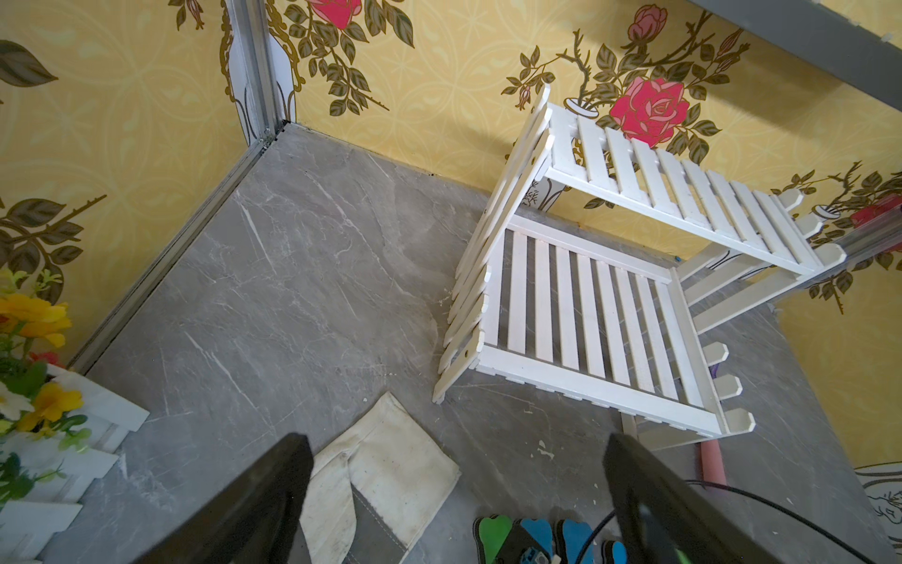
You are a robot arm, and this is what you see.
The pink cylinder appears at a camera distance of 0.45 meters.
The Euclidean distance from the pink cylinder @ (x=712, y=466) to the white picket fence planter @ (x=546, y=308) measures 0.35 meters.
